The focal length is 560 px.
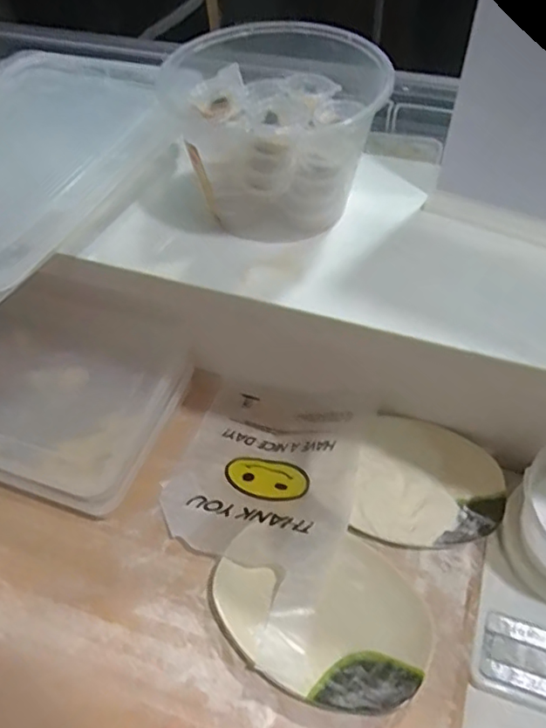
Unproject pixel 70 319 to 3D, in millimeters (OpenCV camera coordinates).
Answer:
(-243, -54, 671)

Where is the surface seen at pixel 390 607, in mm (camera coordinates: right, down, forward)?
(109, 226, 519)

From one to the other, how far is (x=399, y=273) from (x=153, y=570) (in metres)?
0.37

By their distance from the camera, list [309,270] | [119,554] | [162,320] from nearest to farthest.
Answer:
[309,270] → [119,554] → [162,320]

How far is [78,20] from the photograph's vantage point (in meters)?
1.32

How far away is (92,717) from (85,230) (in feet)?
1.36

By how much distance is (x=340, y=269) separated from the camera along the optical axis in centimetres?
42.9

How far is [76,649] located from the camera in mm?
510

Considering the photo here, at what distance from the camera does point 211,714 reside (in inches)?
18.77

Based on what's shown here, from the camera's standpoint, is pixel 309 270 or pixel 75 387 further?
pixel 75 387

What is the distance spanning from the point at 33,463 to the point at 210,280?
286 mm

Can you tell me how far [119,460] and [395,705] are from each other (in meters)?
0.33

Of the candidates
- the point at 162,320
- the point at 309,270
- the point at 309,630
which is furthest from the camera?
the point at 162,320

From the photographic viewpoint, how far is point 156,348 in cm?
67.2

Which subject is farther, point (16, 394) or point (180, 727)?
point (16, 394)

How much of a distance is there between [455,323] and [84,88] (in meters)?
0.42

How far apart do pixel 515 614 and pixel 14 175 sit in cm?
65.7

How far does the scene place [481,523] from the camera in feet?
1.83

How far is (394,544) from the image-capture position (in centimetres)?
54.9

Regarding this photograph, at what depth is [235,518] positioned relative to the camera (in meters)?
0.56

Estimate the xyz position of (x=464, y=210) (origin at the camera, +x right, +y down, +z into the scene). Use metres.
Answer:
(0.159, -0.127, 0.465)

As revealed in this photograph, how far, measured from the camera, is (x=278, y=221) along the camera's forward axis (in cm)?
45.1

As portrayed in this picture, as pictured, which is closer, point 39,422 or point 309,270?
point 309,270
